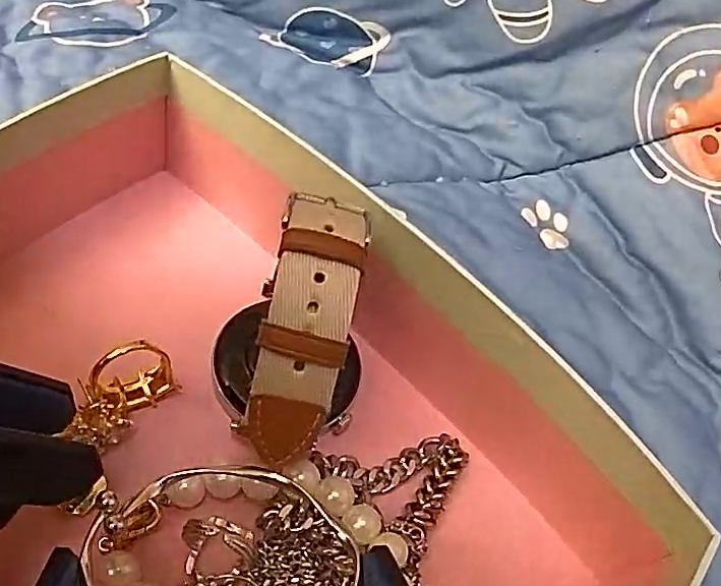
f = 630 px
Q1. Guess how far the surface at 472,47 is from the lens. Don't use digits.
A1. two hundred thirty-seven millimetres

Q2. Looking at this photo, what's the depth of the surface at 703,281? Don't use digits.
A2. two hundred twelve millimetres

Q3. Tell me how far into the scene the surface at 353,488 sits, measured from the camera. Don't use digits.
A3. one hundred forty-three millimetres

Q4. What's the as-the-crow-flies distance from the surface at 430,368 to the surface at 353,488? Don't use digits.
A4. forty-one millimetres

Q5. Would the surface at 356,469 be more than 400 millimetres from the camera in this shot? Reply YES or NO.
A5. NO

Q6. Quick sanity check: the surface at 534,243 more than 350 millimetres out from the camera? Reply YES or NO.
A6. NO

